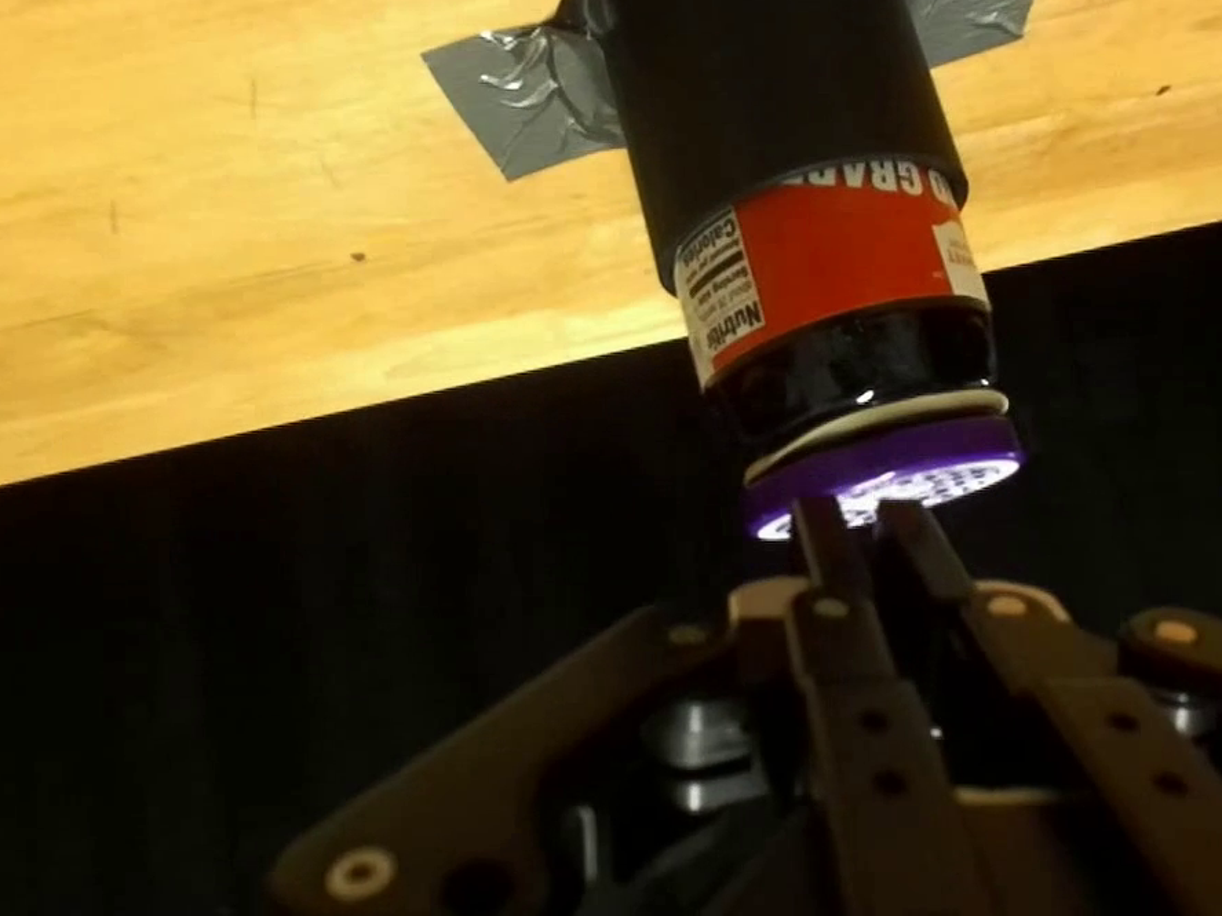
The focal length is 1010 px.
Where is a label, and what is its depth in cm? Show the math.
Pixel: (845, 243)
Opposite edges: (679, 300), (959, 220)
Apparent size = √((959 − 679)² + (300 − 220)²) = 291 px
Real size ≈ 6.6 cm
Depth = focal length × real size ÷ apparent size = 1010 × 6.6 ÷ 291 = 22.9 cm
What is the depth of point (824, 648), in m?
0.117
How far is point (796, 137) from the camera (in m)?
0.219
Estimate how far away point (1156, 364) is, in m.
0.829
